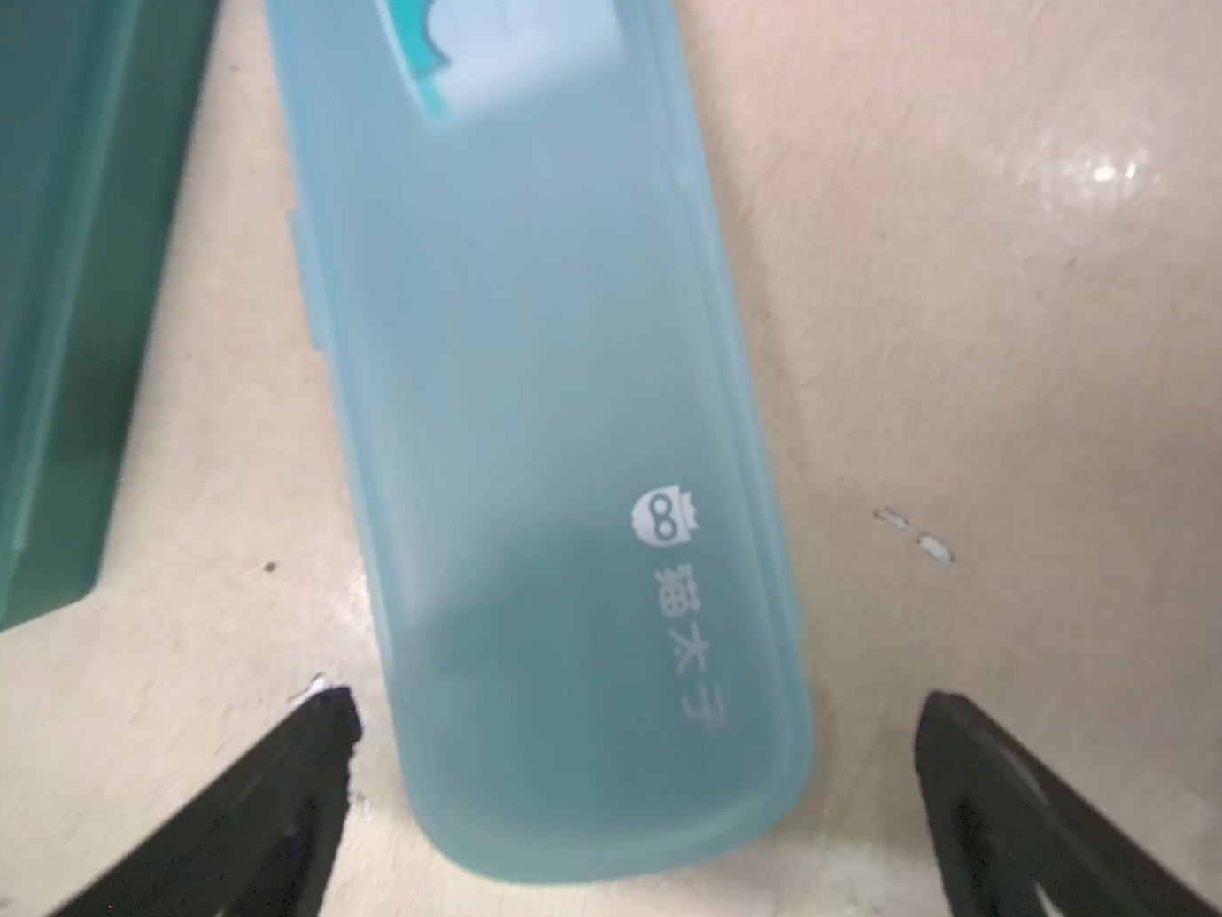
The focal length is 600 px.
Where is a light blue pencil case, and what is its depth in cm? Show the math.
Position in the image: (518, 296)
Endpoints: (335, 392), (734, 309)
Size in the image = √((734 - 335)² + (392 - 309)²) = 408 px
Real size ≈ 8.2 cm
Depth = focal length × real size / size in the image = 600 × 8.2 / 408 = 12.1 cm
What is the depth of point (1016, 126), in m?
0.117
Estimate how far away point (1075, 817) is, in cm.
6.9
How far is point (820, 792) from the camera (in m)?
0.117
